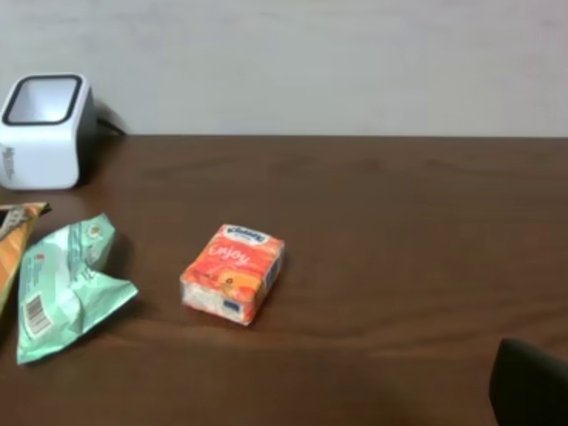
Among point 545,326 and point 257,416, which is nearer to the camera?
point 257,416

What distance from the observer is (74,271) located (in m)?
0.32

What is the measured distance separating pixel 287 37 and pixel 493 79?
0.23m

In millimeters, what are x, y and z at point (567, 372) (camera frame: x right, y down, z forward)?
(43, 25, 82)

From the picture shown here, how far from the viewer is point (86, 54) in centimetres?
55.8

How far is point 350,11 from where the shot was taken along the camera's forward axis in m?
0.54

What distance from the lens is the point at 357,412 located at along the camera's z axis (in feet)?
0.93

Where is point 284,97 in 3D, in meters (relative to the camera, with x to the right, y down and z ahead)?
(-0.002, -0.135, 0.590)

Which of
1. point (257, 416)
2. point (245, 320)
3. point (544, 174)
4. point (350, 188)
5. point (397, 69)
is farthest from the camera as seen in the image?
point (397, 69)

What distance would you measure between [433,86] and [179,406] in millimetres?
460

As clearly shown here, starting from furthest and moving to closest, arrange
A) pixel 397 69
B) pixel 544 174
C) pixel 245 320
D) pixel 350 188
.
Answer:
pixel 397 69 > pixel 544 174 > pixel 350 188 > pixel 245 320

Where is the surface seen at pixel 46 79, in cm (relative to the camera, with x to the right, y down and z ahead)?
(-25.8, -14.6, 51.6)

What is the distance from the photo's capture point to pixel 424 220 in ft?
1.49

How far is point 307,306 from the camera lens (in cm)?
35.4

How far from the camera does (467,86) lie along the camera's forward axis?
58.8 centimetres

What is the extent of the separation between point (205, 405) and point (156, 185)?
27.3cm

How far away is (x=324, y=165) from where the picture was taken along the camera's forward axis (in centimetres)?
54.4

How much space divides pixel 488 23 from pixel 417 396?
0.42m

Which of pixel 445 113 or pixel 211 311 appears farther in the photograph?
pixel 445 113

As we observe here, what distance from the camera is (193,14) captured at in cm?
53.8

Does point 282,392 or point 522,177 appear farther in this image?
point 522,177

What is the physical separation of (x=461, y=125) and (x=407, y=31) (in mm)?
132

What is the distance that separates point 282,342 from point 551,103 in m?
0.46
